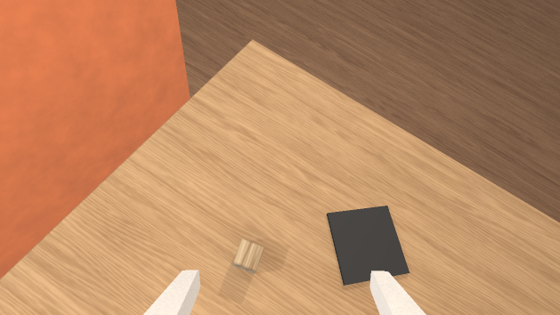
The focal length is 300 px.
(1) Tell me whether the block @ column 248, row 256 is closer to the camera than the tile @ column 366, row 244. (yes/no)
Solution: Yes
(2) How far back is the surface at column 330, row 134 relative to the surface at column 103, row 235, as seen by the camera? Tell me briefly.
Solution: 12.0 cm more distance.
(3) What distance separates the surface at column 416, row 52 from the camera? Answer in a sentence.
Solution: I'd say 160.4 cm.
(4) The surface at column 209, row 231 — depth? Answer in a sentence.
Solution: It's 37.1 cm away.
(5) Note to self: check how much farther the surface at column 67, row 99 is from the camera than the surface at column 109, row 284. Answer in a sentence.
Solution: It's 16.3 cm farther away.
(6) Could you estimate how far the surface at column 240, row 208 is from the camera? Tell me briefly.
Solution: 39.1 cm or so.
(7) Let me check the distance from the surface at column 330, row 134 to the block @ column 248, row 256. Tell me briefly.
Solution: ~22.8 cm
